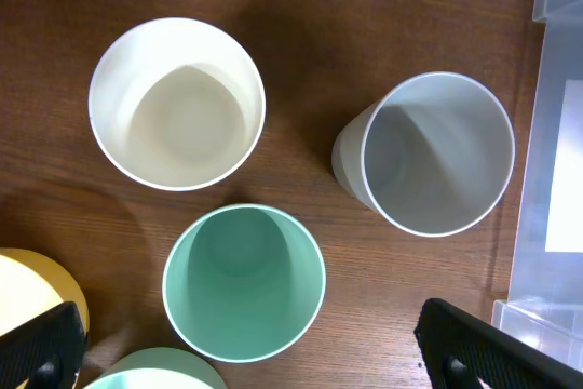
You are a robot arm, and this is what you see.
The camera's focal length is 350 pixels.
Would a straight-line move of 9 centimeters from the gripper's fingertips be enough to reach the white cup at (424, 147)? no
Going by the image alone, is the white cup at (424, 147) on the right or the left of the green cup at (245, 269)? right
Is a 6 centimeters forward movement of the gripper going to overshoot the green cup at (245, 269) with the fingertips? no
